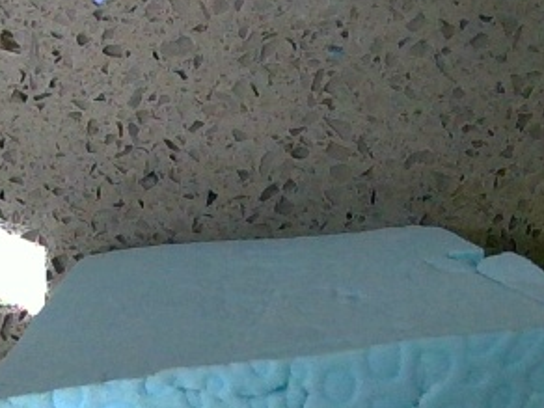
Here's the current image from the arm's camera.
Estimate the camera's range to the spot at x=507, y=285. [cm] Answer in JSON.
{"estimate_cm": 7.8}

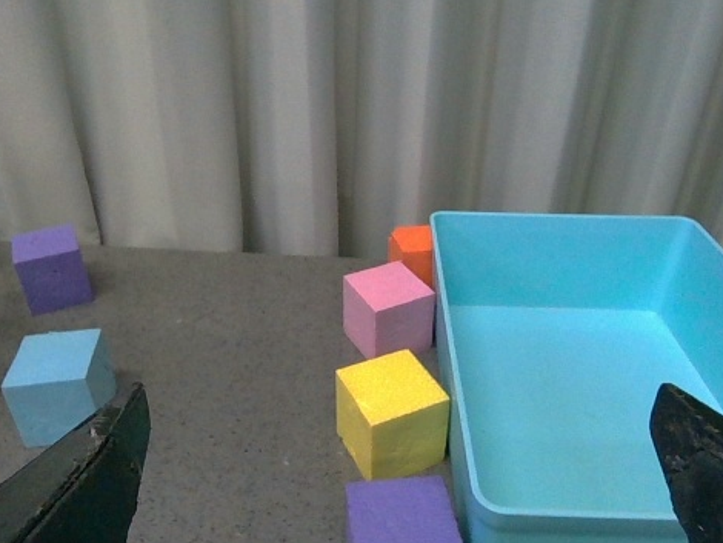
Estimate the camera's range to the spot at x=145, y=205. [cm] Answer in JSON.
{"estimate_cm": 69.3}

